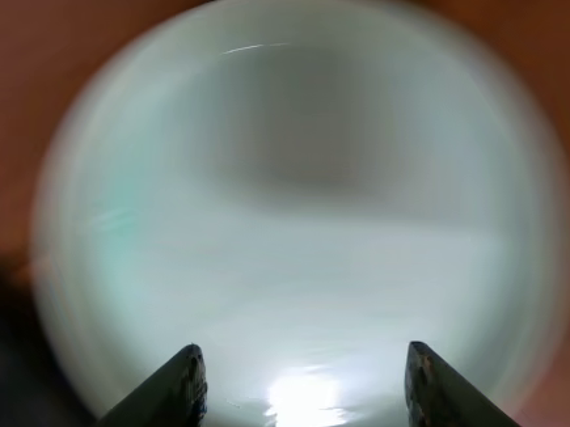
Q: Measure how far the plate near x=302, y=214 is from the gripper's fingertips. Roughly is fine.
A: 88 millimetres
